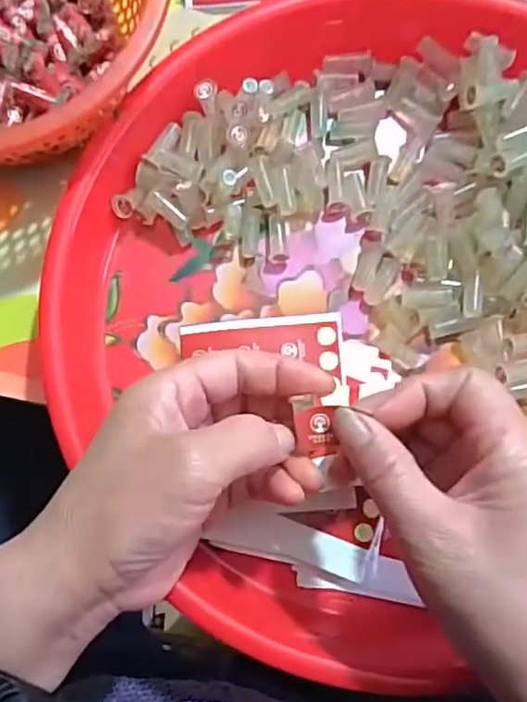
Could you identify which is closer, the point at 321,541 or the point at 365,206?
the point at 321,541

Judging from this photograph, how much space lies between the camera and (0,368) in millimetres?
305

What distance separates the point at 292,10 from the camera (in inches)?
12.56

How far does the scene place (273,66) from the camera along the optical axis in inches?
13.19

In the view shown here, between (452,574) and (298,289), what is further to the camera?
(298,289)

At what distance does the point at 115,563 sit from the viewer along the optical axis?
0.654 ft

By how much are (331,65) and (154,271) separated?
146mm

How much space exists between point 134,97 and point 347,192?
11.9cm

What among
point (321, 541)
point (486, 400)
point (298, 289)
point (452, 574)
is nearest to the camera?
point (452, 574)

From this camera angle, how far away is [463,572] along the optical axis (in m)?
0.207

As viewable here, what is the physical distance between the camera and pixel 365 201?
1.075 feet

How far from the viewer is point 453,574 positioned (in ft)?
0.682

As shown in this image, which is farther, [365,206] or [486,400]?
[365,206]

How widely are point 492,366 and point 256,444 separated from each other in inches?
6.05

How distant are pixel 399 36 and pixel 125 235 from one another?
0.573 feet

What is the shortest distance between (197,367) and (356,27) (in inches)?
8.13

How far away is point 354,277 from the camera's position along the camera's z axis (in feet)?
1.065

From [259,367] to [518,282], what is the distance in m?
0.147

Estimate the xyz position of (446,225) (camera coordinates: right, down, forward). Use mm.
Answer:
(89, -62, 323)

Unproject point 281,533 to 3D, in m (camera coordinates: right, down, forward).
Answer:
(0.008, 0.090, 0.288)

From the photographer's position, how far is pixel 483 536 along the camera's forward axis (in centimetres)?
20.9

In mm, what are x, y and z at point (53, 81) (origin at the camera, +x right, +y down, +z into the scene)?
(-107, -134, 295)

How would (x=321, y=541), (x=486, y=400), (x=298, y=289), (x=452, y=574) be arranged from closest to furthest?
(x=452, y=574) → (x=486, y=400) → (x=321, y=541) → (x=298, y=289)
